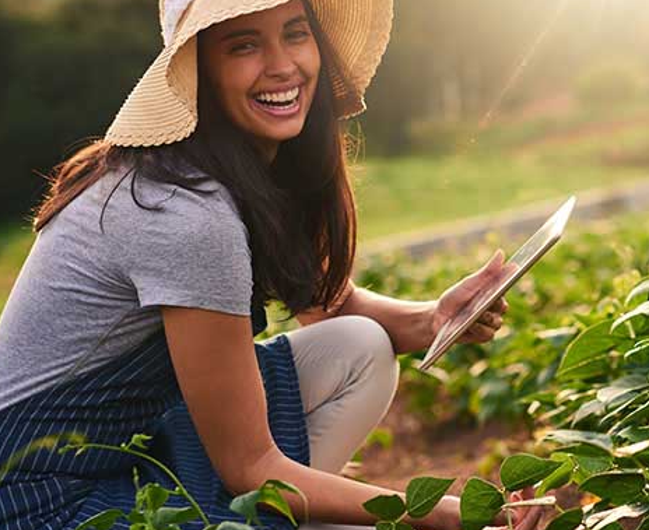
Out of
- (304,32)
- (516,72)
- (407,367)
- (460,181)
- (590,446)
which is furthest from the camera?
(516,72)

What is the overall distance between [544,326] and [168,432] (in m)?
1.46

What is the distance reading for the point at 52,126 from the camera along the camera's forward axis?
16.0 meters

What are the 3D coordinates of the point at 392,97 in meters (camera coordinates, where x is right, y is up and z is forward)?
(0.91, 2.27, 19.03)

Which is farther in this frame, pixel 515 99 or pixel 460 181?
pixel 515 99

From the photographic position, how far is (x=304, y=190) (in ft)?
8.44

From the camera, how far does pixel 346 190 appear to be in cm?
263

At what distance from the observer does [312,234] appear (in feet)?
8.50

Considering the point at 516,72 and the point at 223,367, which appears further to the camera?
the point at 516,72

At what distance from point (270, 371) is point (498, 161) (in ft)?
52.4

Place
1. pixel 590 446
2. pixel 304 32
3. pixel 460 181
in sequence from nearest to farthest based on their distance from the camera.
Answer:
pixel 590 446 → pixel 304 32 → pixel 460 181

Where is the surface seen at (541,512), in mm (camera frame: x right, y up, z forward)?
(347, -395, 2249)

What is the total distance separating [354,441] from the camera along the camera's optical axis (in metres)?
2.57

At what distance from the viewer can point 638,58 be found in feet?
71.1

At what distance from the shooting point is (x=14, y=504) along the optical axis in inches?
85.5

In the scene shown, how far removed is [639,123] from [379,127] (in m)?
3.50

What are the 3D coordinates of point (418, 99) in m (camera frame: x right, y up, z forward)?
(1.29, 2.27, 19.30)

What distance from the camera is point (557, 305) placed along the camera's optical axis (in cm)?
397

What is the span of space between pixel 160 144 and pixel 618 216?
5915mm

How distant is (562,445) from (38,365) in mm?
824

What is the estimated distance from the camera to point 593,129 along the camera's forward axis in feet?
61.2

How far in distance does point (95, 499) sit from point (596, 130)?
16.9 meters

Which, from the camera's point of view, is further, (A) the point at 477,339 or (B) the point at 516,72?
(B) the point at 516,72
